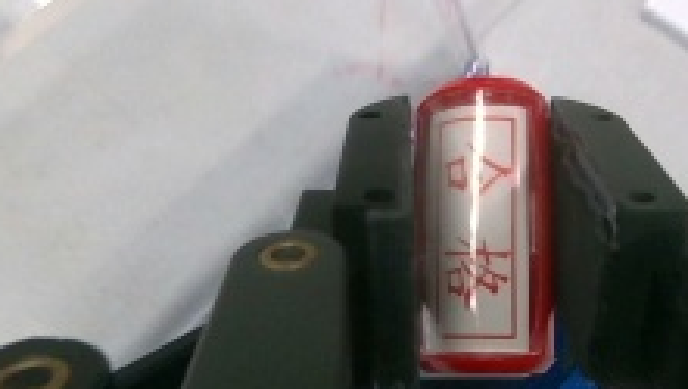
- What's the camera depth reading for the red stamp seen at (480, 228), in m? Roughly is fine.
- 0.10 meters
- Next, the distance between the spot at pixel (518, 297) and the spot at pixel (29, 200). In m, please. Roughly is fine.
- 0.16 meters
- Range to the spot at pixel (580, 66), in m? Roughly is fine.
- 0.20 meters
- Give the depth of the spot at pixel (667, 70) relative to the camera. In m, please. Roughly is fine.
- 0.20 meters
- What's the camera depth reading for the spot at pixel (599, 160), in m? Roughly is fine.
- 0.09 meters
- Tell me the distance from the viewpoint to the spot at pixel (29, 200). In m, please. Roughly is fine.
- 0.21 meters
